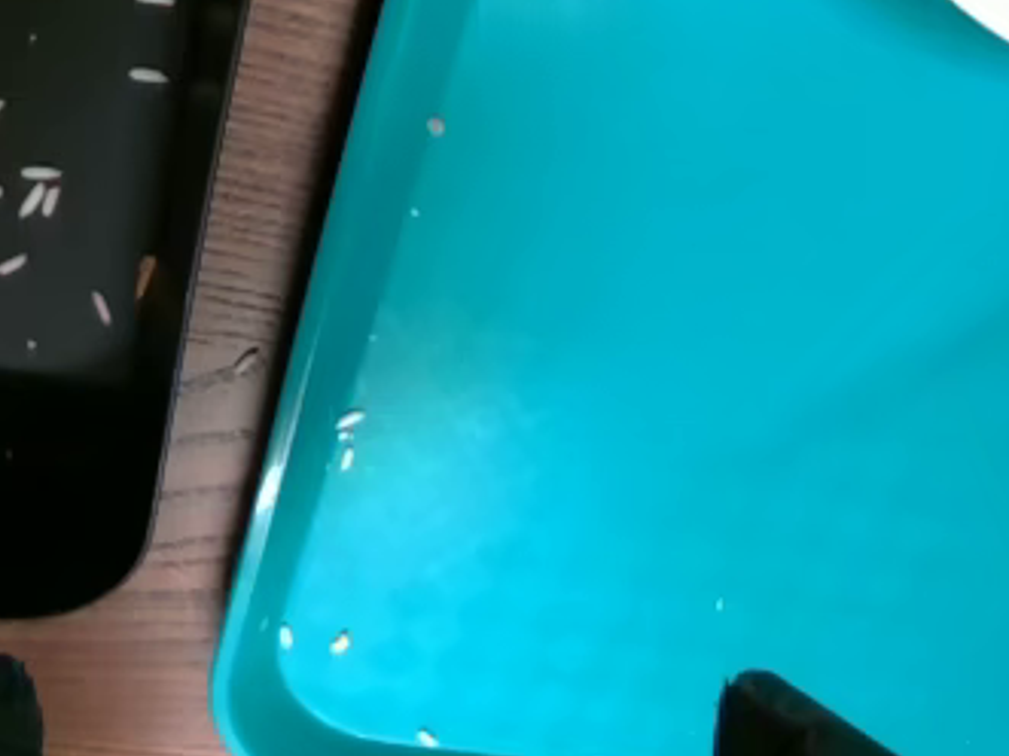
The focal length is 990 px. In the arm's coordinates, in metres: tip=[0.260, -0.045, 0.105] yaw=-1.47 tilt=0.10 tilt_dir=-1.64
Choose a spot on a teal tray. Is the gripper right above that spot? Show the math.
Teal tray: pixel (827, 327)
Spot straight below the gripper: (325, 297)
Error right in the picture ≈ 0.108 m
Error up in the picture ≈ -0.015 m
Picture right, in the arm's axes = (cos(yaw), sin(yaw)) = (cos(-1.47), sin(-1.47)) = (0.101, -0.995)
Picture up, in the arm's axes = (-sin(yaw), cos(yaw)) = (0.995, 0.101)
Move = error right × picture right + error up × picture up = 0.108 × (0.101, -0.995) + (-0.015) × (0.995, 0.101) = (-0.004, -0.109) m
Goal = tip + move = (0.260, -0.045) + (-0.004, -0.109) = (0.256, -0.154) m
Distance to move = √((-0.004)² + (-0.109)²) = 0.109 m
Lined up (within 0.02 m)? 0.109 ≥ 0.02, so no
